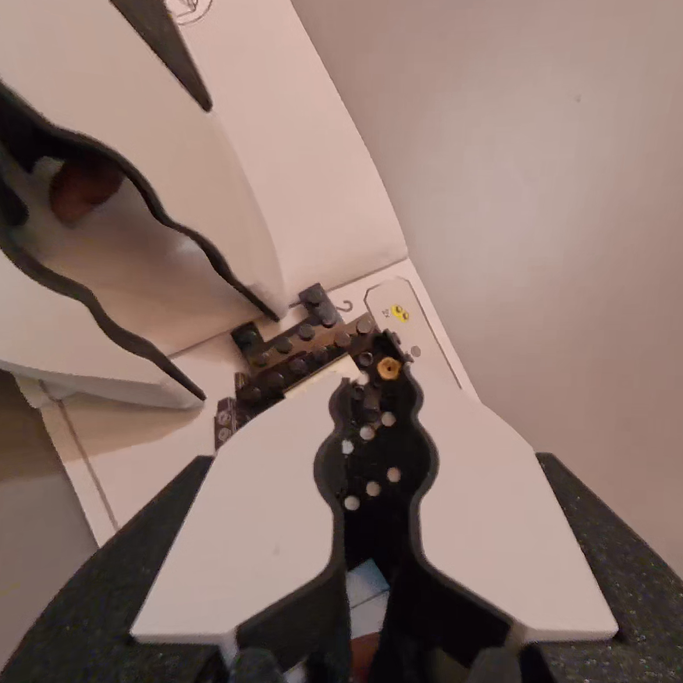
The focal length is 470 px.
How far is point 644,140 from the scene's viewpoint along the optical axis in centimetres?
18.3

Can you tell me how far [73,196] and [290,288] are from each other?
0.068 metres

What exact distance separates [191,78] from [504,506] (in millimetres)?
114

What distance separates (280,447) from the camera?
0.315ft

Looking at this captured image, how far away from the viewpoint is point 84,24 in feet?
0.357

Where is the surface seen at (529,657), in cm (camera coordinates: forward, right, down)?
(5.4, 2.5, 4.2)

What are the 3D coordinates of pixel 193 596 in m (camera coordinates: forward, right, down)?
(0.065, -0.021, 0.038)

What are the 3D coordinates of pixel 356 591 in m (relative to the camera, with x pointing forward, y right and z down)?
(0.138, 0.005, 0.081)

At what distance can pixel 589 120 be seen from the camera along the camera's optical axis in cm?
18.5

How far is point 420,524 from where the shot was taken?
0.074 m

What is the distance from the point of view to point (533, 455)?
0.290 ft

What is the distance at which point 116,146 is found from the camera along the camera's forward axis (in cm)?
11.6

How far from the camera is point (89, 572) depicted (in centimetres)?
7.0

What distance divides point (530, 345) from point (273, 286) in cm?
9.0

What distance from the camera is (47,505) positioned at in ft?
0.478
